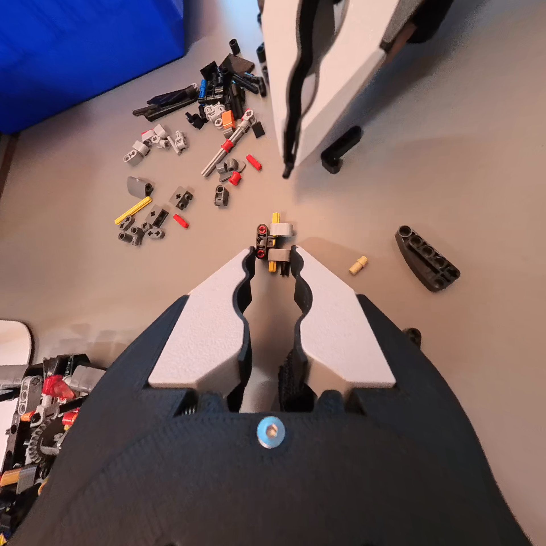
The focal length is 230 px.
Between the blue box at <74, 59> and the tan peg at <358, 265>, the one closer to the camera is the tan peg.
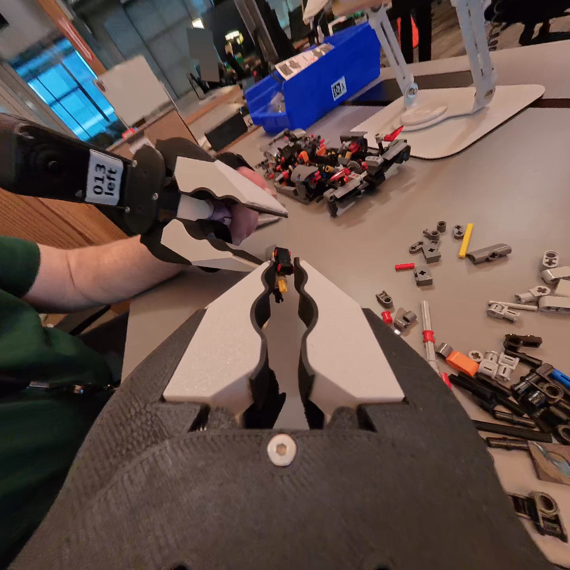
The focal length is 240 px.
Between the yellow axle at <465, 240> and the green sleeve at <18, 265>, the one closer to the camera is the yellow axle.
